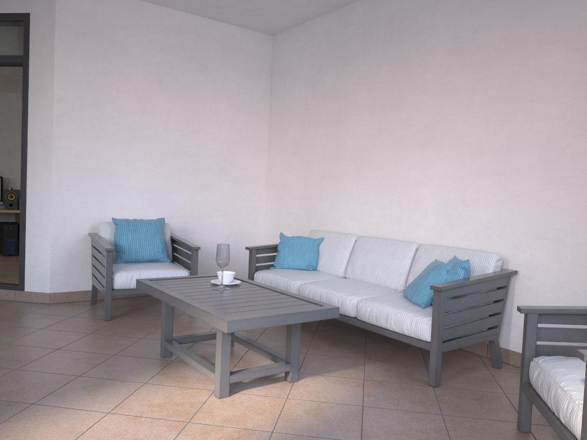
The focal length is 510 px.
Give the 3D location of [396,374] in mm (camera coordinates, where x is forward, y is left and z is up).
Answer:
(3157, -639, -959)

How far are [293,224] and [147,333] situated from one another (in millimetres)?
2141

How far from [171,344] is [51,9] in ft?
10.6

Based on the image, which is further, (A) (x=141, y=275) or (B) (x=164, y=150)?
(B) (x=164, y=150)

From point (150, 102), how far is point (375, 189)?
2383 millimetres

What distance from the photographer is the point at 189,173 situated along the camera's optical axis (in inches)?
210

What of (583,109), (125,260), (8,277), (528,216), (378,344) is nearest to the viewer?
(583,109)

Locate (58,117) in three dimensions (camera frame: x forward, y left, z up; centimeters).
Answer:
(456, 210, 92)

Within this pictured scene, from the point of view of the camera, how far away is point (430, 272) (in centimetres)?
330

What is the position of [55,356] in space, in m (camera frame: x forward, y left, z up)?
(3.20, 1.50, -0.86)

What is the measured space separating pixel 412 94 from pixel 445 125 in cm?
44

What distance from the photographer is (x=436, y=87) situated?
156 inches

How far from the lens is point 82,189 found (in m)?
4.71

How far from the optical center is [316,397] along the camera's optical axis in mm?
2739

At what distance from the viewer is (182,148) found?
5.27m

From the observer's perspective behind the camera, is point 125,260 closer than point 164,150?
Yes

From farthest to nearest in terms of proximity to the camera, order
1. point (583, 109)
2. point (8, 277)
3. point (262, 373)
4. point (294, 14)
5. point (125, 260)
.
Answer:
point (8, 277), point (294, 14), point (125, 260), point (583, 109), point (262, 373)

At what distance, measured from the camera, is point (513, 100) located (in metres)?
3.45

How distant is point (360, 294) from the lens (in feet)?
12.0

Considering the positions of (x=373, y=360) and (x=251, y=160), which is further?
(x=251, y=160)

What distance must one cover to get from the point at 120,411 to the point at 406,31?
3522mm

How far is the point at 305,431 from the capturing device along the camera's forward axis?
234 centimetres

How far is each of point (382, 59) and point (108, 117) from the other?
259 centimetres
